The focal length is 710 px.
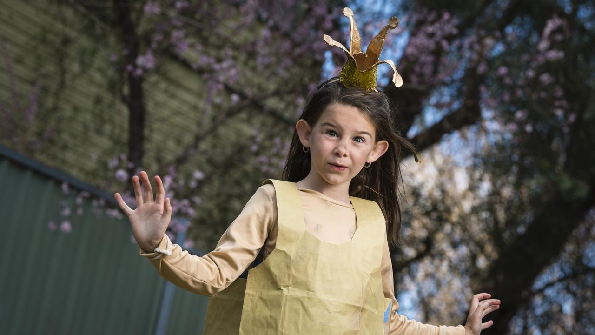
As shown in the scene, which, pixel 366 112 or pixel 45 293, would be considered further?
pixel 45 293

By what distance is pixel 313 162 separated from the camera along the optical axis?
92.4 inches

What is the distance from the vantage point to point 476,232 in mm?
7770

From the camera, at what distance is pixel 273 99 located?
838cm

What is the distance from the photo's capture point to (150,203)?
1908 millimetres

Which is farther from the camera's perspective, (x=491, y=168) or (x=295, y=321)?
(x=491, y=168)

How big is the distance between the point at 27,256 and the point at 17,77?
3408 mm

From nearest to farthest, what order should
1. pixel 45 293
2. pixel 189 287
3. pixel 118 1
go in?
pixel 189 287 → pixel 45 293 → pixel 118 1

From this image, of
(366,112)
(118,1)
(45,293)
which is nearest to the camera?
(366,112)

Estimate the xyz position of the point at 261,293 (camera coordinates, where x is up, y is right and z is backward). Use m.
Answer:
(-0.37, -0.11, -2.10)

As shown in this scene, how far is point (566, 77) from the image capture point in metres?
6.66

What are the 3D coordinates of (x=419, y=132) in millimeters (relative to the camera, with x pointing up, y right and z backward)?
(361, 1270, -7348)

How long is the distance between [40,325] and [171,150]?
13.3 feet

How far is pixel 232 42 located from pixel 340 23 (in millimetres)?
1150

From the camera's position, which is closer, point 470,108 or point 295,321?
point 295,321

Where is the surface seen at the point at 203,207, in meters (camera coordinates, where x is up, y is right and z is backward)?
(-0.44, -1.02, -7.71)

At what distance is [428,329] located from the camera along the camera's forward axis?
242 cm

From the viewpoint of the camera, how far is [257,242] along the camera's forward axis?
216cm

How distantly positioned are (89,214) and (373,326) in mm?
3156

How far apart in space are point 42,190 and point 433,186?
4.90 meters

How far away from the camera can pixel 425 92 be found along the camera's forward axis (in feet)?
22.8

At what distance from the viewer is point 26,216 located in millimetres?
4438

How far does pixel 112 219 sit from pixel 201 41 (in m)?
2.59
